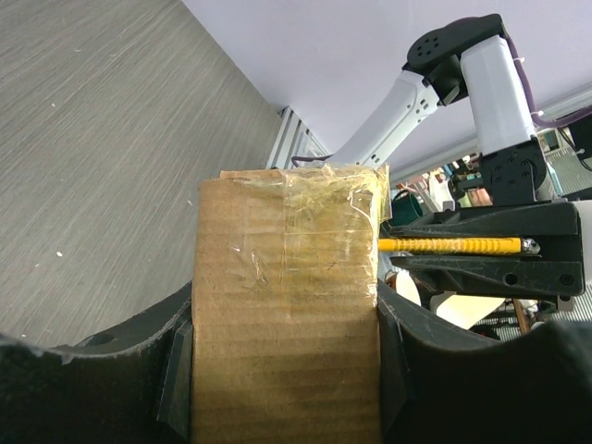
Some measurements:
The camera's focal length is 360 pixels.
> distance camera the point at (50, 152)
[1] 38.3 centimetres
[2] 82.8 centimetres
[1]
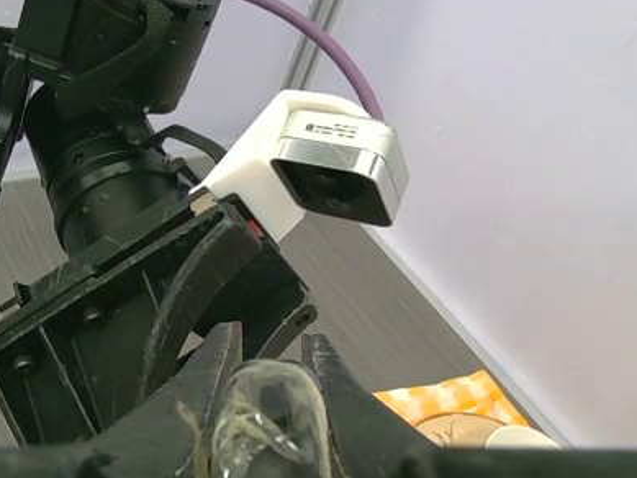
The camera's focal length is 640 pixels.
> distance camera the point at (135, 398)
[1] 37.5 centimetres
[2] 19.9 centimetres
[2]
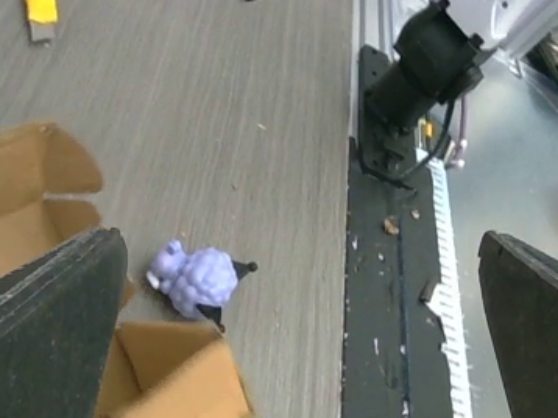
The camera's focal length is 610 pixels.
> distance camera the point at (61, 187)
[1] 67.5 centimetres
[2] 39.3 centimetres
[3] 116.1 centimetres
[2]
